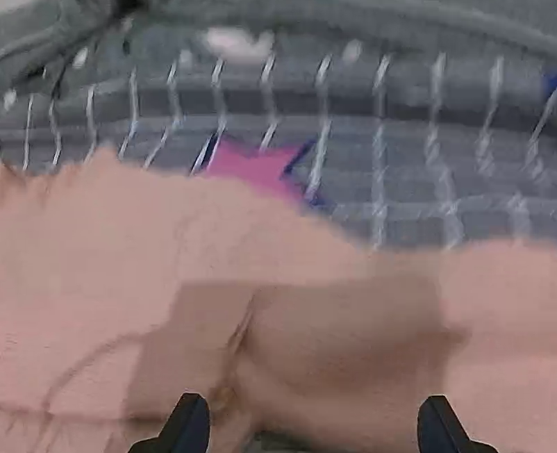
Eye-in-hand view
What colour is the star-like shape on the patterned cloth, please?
Bright pink, with dark blue edging.
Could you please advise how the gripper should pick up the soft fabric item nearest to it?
Pinch a raised fold gently and lift slowly, so that the fabric underneath isn't pulled along with it.
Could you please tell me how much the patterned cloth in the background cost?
Sorry, the photo can't show that.
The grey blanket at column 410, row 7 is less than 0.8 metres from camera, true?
Yes.
